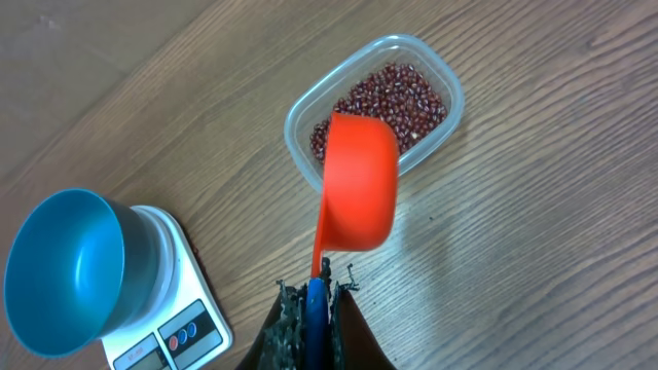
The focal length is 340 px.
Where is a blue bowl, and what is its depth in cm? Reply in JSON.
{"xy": [80, 271], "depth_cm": 40.7}
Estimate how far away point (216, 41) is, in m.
0.477
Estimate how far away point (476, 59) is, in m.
0.357
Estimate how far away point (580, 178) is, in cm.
30.5
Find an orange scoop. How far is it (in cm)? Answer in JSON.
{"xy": [360, 185], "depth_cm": 11.8}
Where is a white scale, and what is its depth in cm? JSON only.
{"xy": [177, 335], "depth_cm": 37.5}
